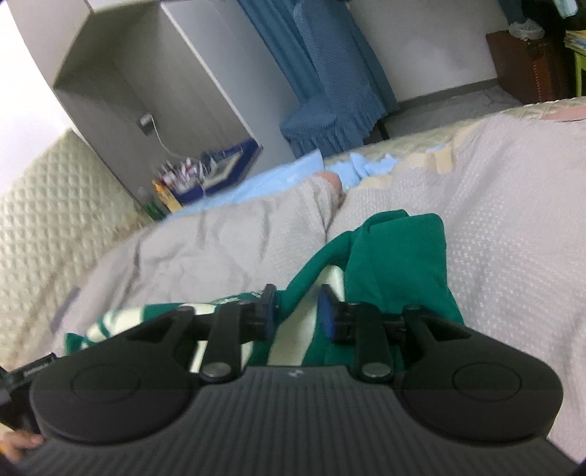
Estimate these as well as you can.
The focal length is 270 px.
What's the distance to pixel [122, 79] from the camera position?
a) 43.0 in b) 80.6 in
a)
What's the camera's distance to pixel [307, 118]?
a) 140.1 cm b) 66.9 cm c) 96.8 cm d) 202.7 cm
a)
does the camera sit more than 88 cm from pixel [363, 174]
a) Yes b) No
b)
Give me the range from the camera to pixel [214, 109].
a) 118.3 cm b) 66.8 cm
a)
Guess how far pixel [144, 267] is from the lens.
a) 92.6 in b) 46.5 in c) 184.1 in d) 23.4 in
d)
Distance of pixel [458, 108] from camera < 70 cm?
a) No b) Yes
a)
